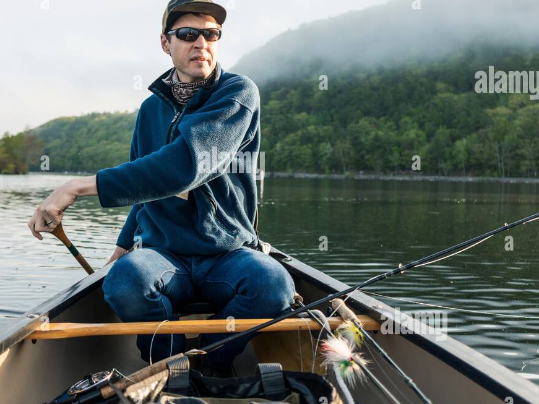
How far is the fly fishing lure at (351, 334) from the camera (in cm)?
285.0
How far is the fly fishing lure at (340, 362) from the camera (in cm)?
265.4
